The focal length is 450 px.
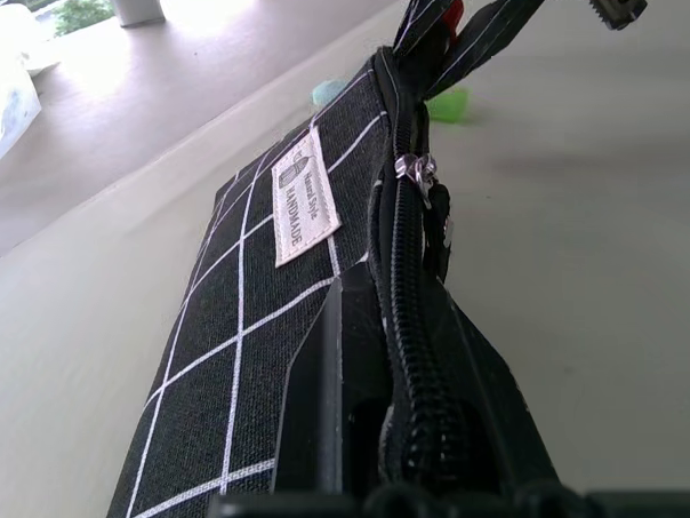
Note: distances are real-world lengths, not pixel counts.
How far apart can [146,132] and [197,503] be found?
0.32 meters

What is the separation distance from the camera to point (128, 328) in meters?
0.20

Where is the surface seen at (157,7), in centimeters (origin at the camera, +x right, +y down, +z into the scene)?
(-25.6, -34.3, 60.5)

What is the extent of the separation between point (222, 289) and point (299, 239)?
0.125 ft

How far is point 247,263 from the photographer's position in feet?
0.53

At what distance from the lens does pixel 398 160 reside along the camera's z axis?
0.362ft

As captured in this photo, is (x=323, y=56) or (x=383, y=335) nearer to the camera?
(x=383, y=335)

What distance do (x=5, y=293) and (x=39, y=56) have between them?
0.45m

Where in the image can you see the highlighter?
(448, 104)

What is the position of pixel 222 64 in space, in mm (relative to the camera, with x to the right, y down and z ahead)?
(-123, -195, 447)

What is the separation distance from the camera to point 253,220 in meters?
0.18

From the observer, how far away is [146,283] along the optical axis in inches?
8.85

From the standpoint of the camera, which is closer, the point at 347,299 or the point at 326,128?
the point at 347,299

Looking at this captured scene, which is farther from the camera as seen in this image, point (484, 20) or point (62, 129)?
point (62, 129)

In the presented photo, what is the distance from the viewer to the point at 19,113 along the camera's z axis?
0.39m

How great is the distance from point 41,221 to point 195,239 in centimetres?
11.0

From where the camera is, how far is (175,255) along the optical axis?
0.782 feet

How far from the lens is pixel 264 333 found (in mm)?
129
